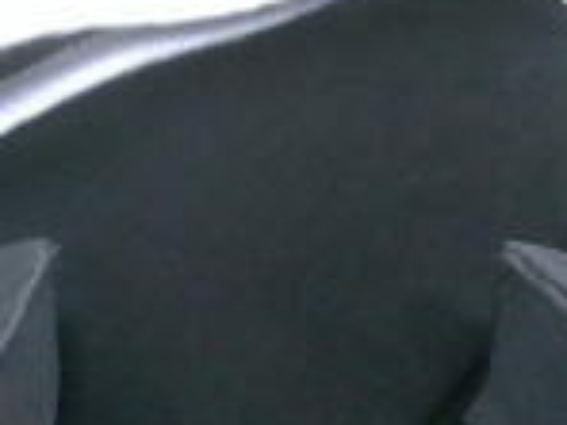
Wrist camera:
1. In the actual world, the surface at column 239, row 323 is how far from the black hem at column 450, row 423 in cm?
3.1 centimeters
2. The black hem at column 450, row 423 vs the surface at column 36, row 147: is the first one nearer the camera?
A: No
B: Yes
B
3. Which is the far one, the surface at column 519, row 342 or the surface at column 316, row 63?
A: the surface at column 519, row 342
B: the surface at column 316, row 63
B
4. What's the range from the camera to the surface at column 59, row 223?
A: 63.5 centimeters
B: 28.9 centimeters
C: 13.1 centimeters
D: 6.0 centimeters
C
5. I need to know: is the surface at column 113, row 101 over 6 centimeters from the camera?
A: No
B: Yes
B
